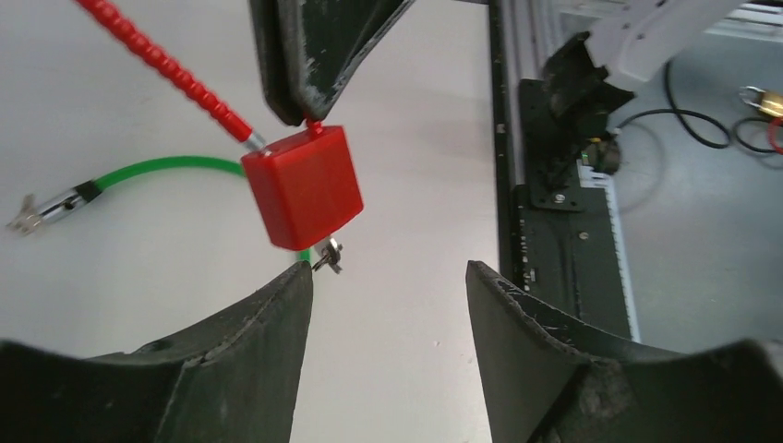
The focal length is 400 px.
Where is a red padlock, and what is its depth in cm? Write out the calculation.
Position in the image: (300, 173)
Edge pixels: (289, 136), (326, 237)
Apparent span = √((326 - 289)² + (237 - 136)²) = 108 px
Real span ≈ 3.3 cm
Distance from the camera = focal length × real span / apparent span = 400 × 3.3 / 108 = 12.2 cm
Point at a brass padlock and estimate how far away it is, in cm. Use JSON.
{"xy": [764, 101], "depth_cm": 57.8}
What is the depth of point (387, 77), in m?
0.541
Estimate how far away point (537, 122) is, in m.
0.496
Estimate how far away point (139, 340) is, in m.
0.385
